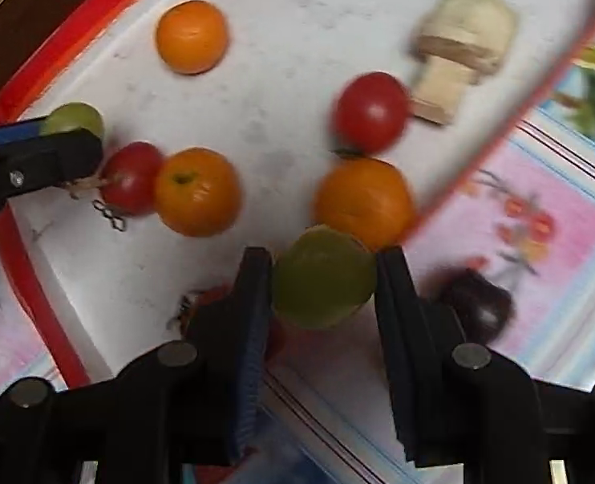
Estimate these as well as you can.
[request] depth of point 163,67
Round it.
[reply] Approx. 23 centimeters
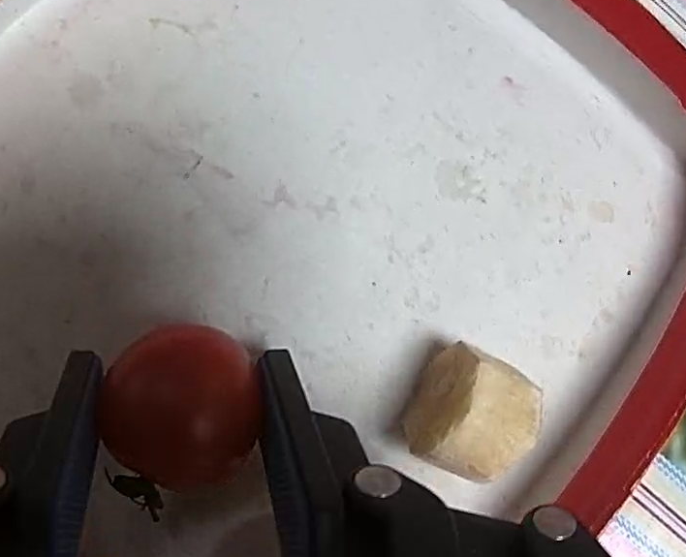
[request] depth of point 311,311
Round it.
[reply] Approx. 13 centimeters
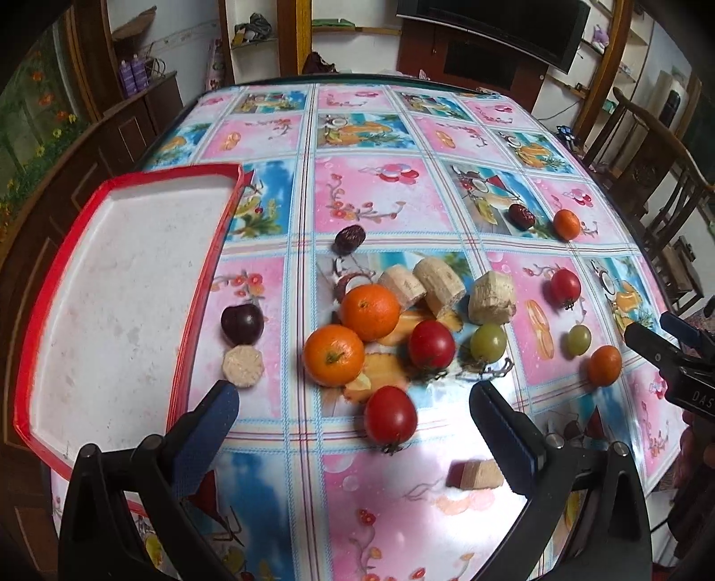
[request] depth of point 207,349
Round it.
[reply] Approx. 17 centimeters
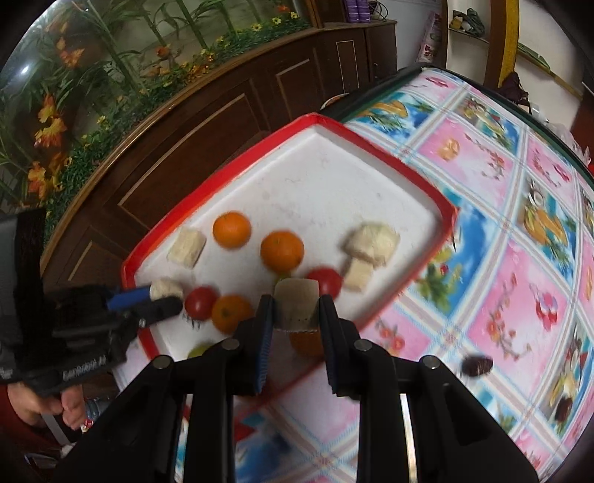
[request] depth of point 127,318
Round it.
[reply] Approx. 11 centimeters
